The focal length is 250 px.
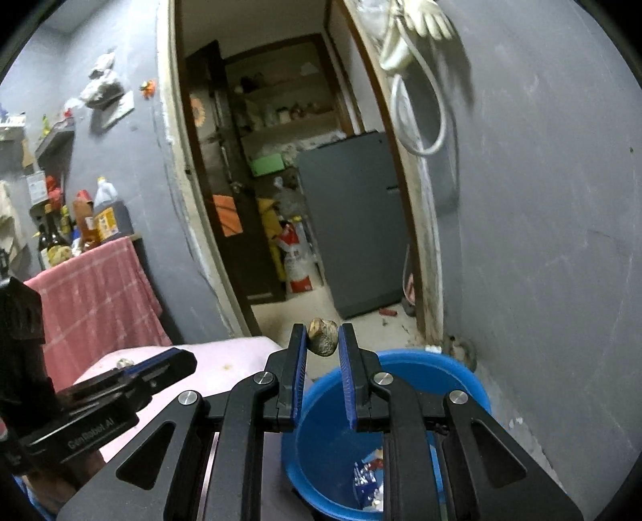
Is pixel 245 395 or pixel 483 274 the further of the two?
pixel 483 274

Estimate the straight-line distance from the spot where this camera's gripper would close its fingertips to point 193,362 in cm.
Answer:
9.7

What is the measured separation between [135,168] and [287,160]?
126.7cm

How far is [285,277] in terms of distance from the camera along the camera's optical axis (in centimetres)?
173.2

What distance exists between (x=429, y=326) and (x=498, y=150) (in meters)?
0.688

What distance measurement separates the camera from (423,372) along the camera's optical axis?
0.331 metres

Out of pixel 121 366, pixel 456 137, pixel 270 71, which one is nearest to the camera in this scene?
pixel 121 366

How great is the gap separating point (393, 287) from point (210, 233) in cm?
89.0

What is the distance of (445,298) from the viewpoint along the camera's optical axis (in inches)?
32.06

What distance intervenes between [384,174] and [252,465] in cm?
114.8

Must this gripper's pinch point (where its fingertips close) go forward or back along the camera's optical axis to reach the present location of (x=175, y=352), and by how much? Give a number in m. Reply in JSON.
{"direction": "forward", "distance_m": 0.020}

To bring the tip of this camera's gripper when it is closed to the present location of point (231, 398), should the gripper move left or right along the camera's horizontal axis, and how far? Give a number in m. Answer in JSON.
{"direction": "left", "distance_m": 0.028}

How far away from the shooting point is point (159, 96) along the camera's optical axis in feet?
1.818

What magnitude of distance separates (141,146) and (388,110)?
2.742ft

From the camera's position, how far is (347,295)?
1.212 metres

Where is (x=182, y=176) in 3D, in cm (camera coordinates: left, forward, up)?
(43.3, 66.1, 28.9)

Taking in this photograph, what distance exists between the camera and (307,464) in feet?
0.836

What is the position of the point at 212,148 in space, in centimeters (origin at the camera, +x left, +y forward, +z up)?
(69.2, 137.4, 77.7)

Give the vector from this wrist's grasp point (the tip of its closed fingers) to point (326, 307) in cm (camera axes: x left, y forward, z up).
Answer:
(-4.7, 131.9, -20.5)

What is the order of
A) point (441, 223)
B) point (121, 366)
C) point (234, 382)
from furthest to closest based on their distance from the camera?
point (441, 223) → point (121, 366) → point (234, 382)

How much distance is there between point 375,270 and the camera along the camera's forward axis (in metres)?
1.172

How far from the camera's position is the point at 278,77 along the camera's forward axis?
159.5 cm

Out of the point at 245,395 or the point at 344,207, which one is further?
the point at 344,207

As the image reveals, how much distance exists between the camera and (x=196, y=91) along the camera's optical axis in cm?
122.2

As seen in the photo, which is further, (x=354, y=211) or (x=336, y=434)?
(x=354, y=211)

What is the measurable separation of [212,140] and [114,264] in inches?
45.83

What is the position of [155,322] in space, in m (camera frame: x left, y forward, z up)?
(0.534, 0.663, -0.181)
